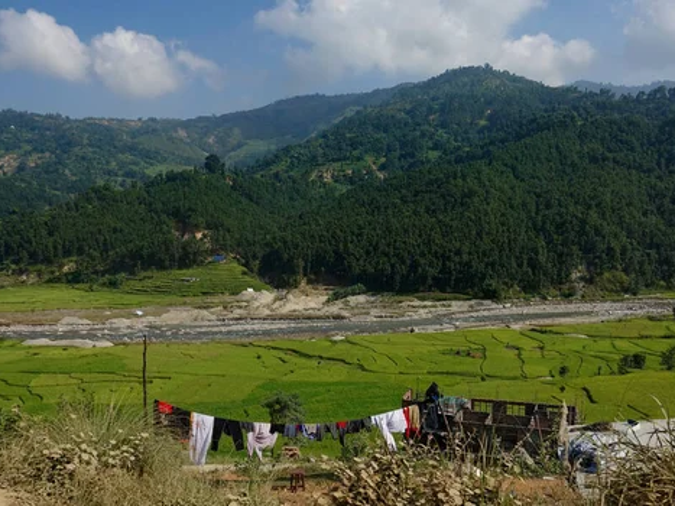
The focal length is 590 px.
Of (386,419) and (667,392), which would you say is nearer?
(386,419)

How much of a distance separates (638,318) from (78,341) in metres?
61.9

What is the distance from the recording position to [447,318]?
75.4 metres

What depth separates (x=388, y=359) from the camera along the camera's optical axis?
4885 cm

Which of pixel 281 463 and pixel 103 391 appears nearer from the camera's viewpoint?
pixel 281 463

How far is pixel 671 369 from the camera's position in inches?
1609

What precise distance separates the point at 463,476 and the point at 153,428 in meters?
5.52

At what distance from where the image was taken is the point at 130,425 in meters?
8.97

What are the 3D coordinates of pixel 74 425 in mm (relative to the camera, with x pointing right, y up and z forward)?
(-3823, -2515, 8739)

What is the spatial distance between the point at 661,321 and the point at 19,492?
6986cm

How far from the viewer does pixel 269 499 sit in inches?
296

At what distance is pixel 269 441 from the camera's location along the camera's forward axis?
21012mm

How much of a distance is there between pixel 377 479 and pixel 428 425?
555 inches

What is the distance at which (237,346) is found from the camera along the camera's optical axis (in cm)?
5727

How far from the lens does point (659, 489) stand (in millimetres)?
5173

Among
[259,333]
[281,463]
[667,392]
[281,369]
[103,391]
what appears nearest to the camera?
[281,463]

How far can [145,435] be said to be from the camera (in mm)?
8377

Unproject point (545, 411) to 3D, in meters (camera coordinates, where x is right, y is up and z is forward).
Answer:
(7.80, -5.93, 22.09)

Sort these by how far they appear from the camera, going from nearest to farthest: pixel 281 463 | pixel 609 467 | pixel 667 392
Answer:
pixel 609 467
pixel 281 463
pixel 667 392

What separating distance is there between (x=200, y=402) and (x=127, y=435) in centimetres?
2824

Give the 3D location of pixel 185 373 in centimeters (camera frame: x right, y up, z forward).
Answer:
(-1108, -884, 4374)

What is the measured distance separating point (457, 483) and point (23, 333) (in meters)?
70.9

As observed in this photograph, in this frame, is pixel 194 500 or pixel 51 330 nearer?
pixel 194 500
